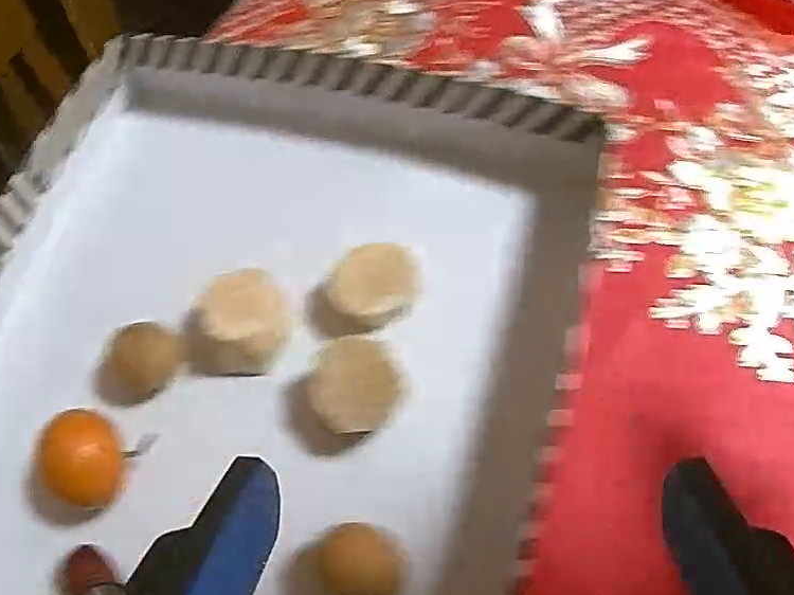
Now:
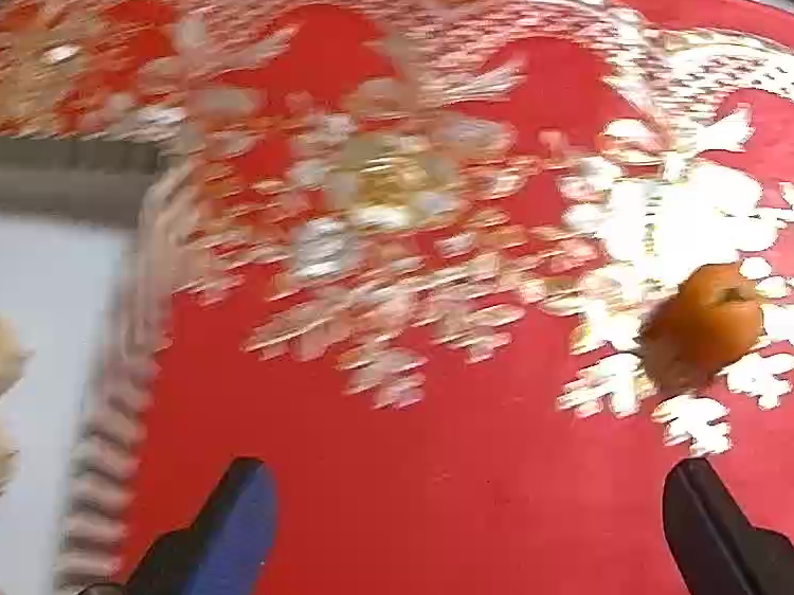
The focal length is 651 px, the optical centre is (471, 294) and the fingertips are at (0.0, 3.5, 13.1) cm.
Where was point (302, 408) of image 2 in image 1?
[706, 373]
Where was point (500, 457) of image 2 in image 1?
out of view
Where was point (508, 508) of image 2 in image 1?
out of view
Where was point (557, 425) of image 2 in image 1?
out of view
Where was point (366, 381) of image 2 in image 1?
[753, 358]
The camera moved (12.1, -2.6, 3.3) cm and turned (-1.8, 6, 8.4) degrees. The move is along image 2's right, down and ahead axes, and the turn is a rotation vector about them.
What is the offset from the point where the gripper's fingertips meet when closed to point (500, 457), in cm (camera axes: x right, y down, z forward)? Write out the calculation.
Same point in image 1: out of view, so can't triangulate
Depth ≈ 20.3 cm
Right of the camera = (x - centre x) · depth / focal length = (500 - 471) · 20.3 / 651 = 0.9 cm
Down from the camera = (y - centre y) · depth / focal length = (457 - 294) · 20.3 / 651 = 5.1 cm
Offset = (right, down, depth) - fingertips = (0.9, 5.1, 20.3) - (0.0, 3.5, 13.1) = (0.9, 1.6, 7.2) cm
Would the fingertips close on that exact spot? no
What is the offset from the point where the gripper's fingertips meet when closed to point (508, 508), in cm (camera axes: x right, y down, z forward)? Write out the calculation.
Same point in image 1: out of view, so can't triangulate
Depth ≈ 19.6 cm
Right of the camera ≈ 1.2 cm
Down from the camera ≈ 6.7 cm
Offset = (right, down, depth) - fingertips = (1.2, 6.7, 19.6) - (0.0, 3.5, 13.1) = (1.2, 3.2, 6.5) cm
Would the fingertips close on that exact spot? no
